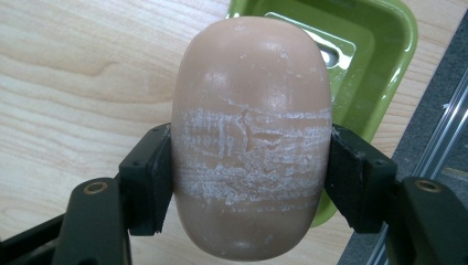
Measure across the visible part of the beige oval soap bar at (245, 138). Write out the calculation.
Actual size ≈ 5.0 cm
Opposite edges: (171, 138), (329, 138)
Size in pixels = 329 - 171 = 158 px
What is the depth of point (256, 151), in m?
0.069
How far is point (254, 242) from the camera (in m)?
0.076
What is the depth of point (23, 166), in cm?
16.8
